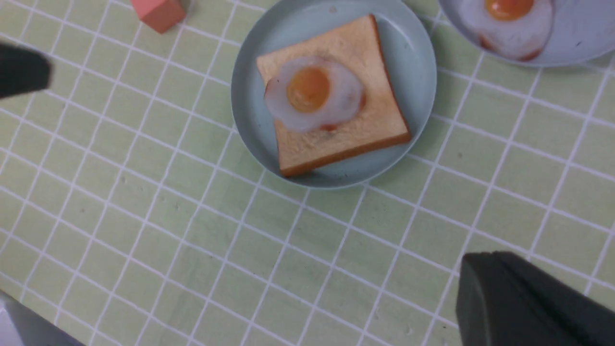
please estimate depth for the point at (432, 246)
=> about 37.2 cm
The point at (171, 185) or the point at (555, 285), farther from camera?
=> the point at (171, 185)
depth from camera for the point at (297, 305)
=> about 39.5 cm
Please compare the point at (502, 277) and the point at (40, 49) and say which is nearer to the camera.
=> the point at (502, 277)
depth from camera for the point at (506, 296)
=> about 9.1 cm
